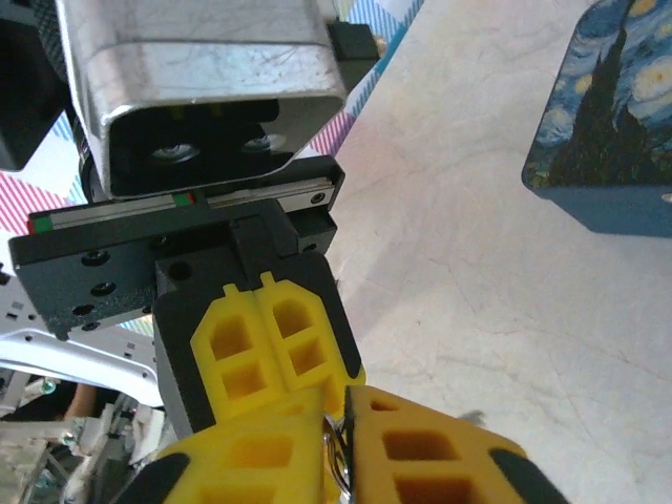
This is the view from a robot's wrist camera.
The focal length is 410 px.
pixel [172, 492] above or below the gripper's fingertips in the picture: Below.
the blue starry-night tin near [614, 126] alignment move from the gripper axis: Right: 5.7 inches and up: 1.5 inches.
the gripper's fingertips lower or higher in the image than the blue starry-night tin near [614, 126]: Lower.
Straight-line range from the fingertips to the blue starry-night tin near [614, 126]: 8.5 inches.
